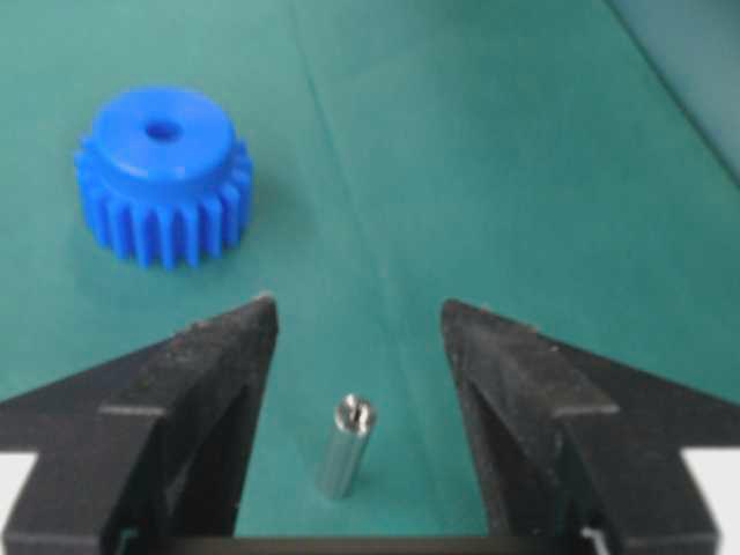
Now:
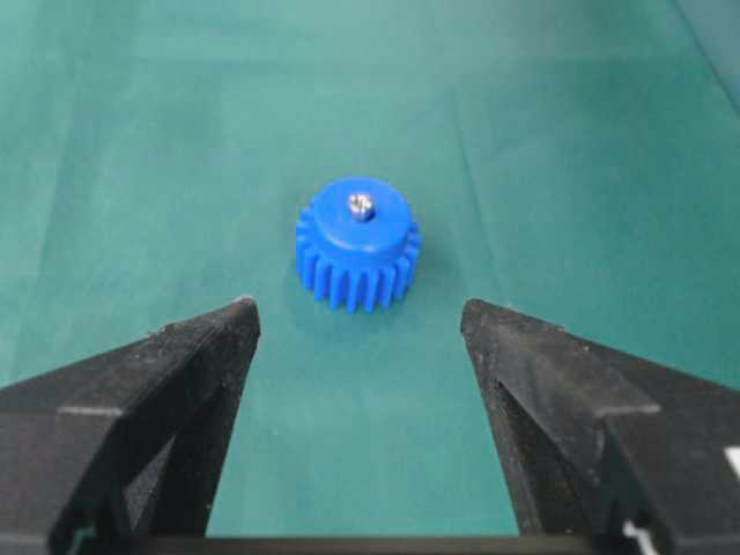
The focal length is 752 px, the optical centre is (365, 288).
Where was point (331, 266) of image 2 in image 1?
[129, 208]
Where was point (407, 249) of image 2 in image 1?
[234, 175]
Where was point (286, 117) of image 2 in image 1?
[81, 37]
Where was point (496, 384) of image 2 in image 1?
on the gripper
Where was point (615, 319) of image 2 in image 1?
[505, 257]
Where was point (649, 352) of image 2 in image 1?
[548, 292]
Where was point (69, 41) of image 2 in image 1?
out of view
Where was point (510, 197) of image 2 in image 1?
[370, 122]
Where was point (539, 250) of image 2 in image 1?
[408, 181]
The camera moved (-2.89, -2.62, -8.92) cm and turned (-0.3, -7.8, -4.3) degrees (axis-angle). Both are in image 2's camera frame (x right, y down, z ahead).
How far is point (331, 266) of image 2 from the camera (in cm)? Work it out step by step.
In image 1: (129, 208)
Lens distortion: small
Corrected for the turn = (129, 208) rotated by (0.3, 7.8, 4.3) degrees = (244, 193)
Parallax in x = 244 - 331 = -87 px
Pixels from centre = 244 - 365 = -121 px
Depth = (focal length * move right - pixels from centre * move ahead) / parallax = (752 * (-2.89) - (-121) * (-8.92)) / (-87) = (-2173.28 - 1079.32) / (-87) = -3252.6 / (-87) = 37.4 cm
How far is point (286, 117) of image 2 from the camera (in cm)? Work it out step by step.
In image 1: (81, 37)
Lens distortion: small
Corrected for the turn = (81, 37) rotated by (0.3, 7.8, 4.3) degrees = (211, 26)
Parallax in y = 26 - 117 = -91 px
Pixels from centre = 26 - 288 = -262 px
Depth = (focal length * move down - pixels from centre * move ahead) / parallax = (752 * (-2.62) - (-262) * (-8.92)) / (-91) = (-1970.24 - 2337.04) / (-91) = -4307.28 / (-91) = 47.3 cm
